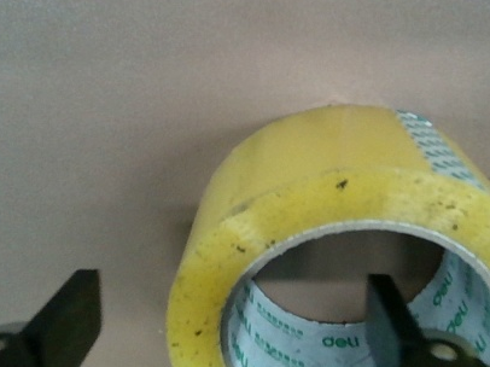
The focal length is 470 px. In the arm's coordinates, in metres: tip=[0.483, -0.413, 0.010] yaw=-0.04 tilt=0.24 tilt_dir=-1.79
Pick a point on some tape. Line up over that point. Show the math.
Tape: pixel (369, 239)
Spot straight below the gripper: (233, 300)
Gap right in the image ≈ 0.048 m
Gap up in the image ≈ 0.015 m
Image right, in the arm's axes = (cos(yaw), sin(yaw)) = (cos(-0.04), sin(-0.04)) = (0.999, -0.040)
Image up, in the arm's axes = (-sin(yaw), cos(yaw)) = (0.040, 0.999)
Move = gap right × image right + gap up × image up = 0.048 × (0.999, -0.040) + 0.015 × (0.040, 0.999) = (0.049, 0.013) m
Goal = tip + move = (0.483, -0.413) + (0.049, 0.013) = (0.532, -0.400) m
Length of the move = √(0.049² + 0.013²) = 0.051 m
Lined up before moving (within 0.02 m)? 0.051 ≥ 0.02, so no
